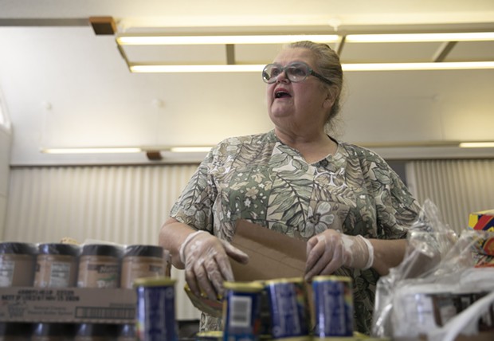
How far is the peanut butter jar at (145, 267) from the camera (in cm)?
105.8
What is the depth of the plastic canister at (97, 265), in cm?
104.4
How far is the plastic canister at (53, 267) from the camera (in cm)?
105.2
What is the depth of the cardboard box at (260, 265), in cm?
134.9
